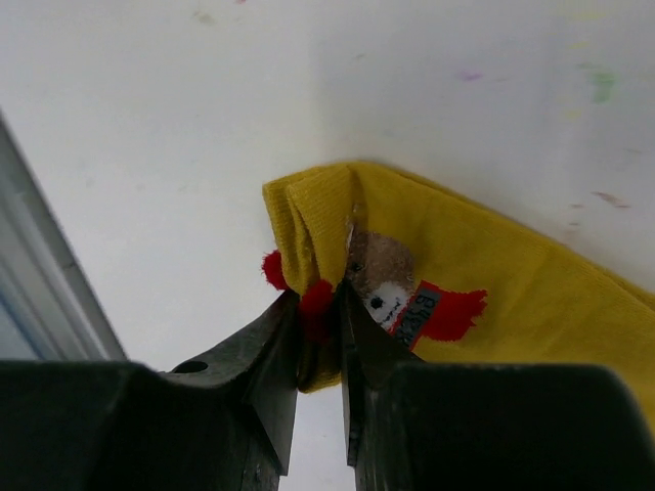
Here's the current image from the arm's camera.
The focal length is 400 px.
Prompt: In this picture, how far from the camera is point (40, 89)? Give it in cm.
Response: around 15.1 centimetres

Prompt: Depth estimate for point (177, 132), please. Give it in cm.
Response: around 14.1 centimetres

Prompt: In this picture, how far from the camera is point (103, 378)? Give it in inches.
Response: around 1.4 inches

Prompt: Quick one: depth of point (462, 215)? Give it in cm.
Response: around 11.7 centimetres

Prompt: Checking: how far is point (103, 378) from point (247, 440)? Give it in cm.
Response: around 4.4 centimetres

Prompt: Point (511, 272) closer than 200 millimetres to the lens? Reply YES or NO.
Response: YES

